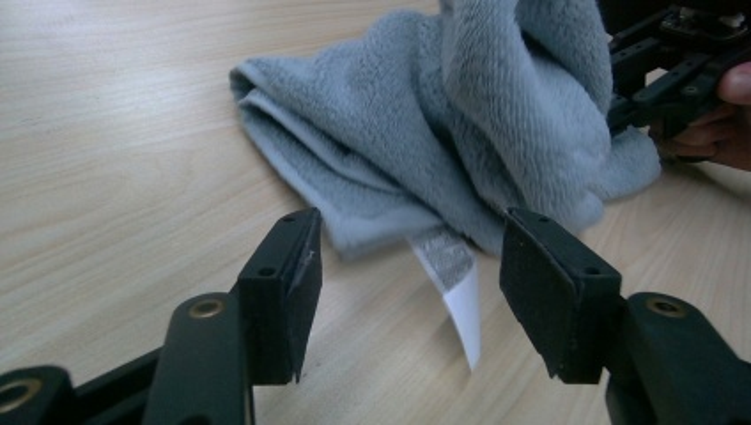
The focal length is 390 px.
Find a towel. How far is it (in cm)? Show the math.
Pixel: (429, 128)
Edge pixels: (292, 185), (611, 80)
Size in the image = √((611 − 292)² + (185 − 80)²) = 336 px
Actual size ≈ 15.1 cm
Distance from the camera = focal length × actual size ÷ size in the image = 390 × 15.1 ÷ 336 = 17.5 cm
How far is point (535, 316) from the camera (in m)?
0.085
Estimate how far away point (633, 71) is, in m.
0.246
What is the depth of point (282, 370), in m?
0.074
